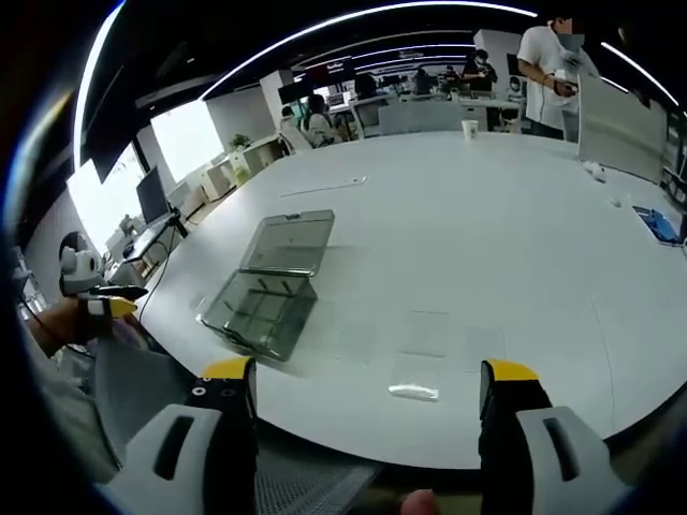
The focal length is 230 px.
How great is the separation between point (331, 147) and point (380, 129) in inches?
11.33

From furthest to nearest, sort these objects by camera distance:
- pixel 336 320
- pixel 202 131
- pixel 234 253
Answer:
pixel 202 131, pixel 234 253, pixel 336 320

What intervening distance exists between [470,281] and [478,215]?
0.172 meters

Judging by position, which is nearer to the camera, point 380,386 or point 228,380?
point 228,380

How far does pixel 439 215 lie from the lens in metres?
0.412

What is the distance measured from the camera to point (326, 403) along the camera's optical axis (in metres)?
0.209

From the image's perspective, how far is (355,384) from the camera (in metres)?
0.220

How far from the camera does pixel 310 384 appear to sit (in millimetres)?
230

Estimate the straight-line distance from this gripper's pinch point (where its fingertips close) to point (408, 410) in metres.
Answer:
0.113

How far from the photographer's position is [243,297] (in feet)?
1.196

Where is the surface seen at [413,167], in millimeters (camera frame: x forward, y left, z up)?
(618, -157, 280)

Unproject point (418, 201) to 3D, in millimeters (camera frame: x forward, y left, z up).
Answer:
(466, -123, 132)

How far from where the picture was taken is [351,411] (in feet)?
0.648

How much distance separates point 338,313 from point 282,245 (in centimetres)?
16.0

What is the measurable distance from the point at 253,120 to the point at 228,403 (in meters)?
6.905

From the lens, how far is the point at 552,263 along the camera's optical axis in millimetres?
256

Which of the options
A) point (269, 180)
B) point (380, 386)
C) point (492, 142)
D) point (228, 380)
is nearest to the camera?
point (228, 380)

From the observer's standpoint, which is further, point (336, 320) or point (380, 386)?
point (336, 320)

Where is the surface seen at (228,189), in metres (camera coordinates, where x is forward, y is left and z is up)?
(4.144, 2.898, 1.596)

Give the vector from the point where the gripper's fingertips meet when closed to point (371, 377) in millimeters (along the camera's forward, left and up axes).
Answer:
(96, -1, -69)

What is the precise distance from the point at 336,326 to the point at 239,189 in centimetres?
104.6

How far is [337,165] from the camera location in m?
0.800

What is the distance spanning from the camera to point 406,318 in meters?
0.269

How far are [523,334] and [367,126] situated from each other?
7.112ft

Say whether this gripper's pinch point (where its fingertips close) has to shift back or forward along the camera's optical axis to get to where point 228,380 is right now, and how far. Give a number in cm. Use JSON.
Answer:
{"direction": "back", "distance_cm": 5.0}

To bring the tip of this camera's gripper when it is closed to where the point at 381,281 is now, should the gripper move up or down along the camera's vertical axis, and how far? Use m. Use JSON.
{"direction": "up", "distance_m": 0.028}

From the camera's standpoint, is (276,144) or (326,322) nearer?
(326,322)
